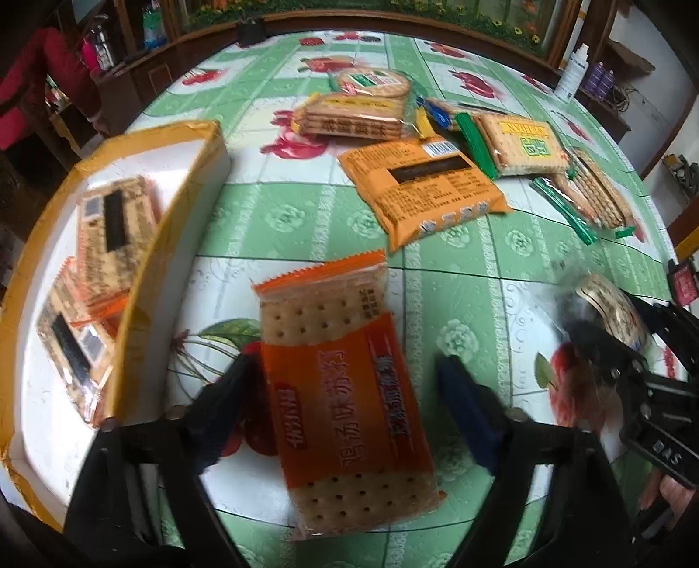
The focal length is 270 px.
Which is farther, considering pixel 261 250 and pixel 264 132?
pixel 264 132

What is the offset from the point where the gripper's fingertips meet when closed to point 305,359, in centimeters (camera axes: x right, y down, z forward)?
(-1.5, -0.7, -3.1)

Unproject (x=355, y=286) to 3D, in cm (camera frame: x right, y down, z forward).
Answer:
(0.4, -0.1, 11.5)

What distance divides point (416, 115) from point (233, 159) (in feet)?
0.468

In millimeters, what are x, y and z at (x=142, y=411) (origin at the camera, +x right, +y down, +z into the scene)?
(-89, 54, 83)

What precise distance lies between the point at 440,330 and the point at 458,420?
0.049m

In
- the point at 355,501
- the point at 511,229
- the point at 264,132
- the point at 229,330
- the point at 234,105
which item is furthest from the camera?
the point at 234,105

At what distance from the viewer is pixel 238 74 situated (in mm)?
254

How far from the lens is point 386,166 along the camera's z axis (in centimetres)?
14.6

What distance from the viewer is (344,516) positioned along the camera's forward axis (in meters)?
0.075

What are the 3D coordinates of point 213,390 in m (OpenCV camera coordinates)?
(-0.047, 0.036, 0.082)

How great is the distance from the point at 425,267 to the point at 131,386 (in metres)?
0.152

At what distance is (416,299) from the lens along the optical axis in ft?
0.434

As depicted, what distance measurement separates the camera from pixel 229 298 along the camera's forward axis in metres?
0.130

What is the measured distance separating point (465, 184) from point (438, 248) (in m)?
0.045

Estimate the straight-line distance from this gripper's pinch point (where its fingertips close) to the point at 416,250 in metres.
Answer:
0.069

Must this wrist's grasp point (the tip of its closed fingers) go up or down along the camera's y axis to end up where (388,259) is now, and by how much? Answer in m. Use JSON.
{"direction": "up", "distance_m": 0.050}

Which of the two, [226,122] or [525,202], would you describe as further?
[226,122]

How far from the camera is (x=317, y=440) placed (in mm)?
87

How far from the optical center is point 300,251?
142 millimetres

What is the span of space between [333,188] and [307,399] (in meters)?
0.125

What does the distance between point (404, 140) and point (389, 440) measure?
17.2 cm

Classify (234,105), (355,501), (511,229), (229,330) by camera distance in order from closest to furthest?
(355,501) < (229,330) < (511,229) < (234,105)

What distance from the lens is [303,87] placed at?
22.6 centimetres

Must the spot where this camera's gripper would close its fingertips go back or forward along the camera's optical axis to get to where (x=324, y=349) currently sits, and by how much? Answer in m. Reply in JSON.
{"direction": "back", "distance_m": 0.029}

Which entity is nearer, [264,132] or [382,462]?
[382,462]

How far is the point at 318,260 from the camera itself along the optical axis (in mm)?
140
